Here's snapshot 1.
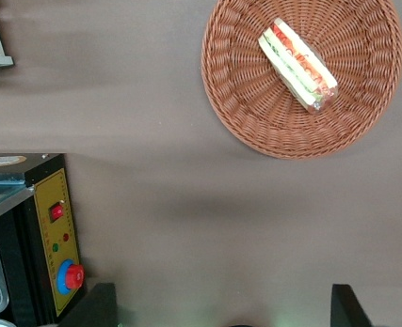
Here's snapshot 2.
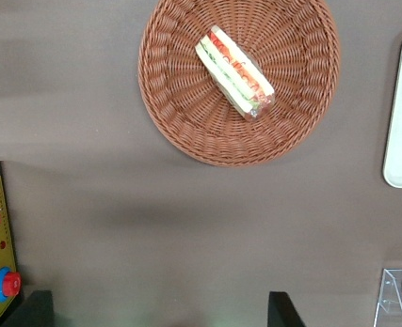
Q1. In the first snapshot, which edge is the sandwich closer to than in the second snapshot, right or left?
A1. right

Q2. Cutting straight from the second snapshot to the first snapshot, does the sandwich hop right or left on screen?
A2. right

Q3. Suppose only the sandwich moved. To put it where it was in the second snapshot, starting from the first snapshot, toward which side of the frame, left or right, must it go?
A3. left

